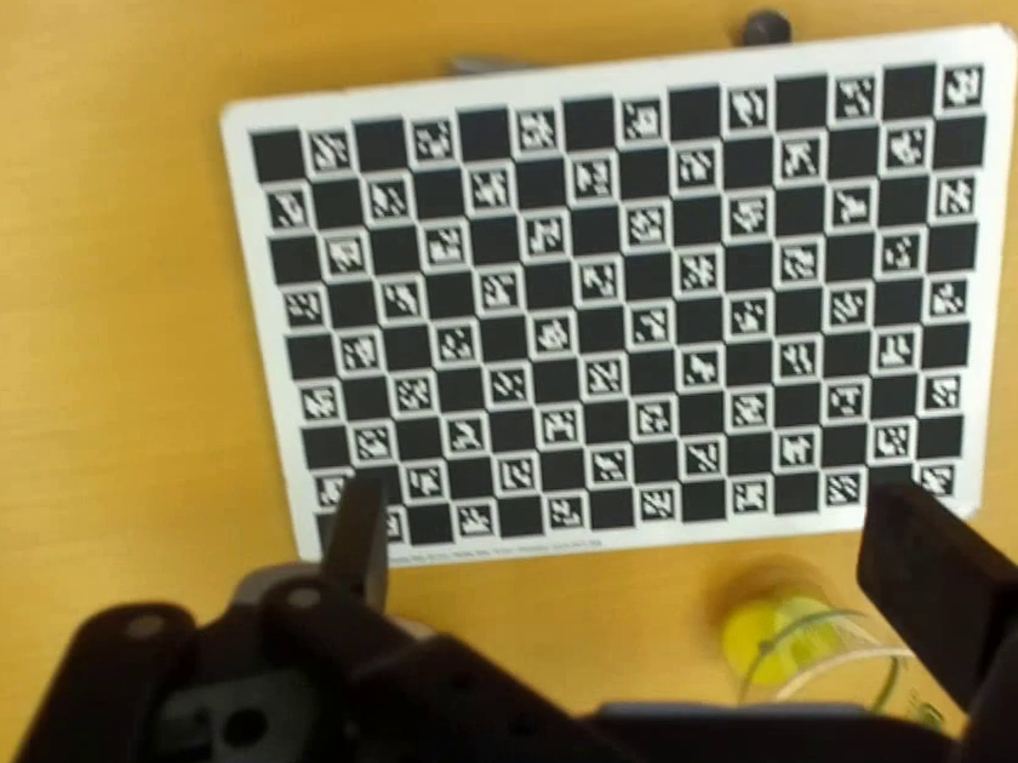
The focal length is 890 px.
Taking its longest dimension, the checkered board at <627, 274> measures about 299 mm.
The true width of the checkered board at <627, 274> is 203 mm.
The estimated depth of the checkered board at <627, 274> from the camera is 357 mm.
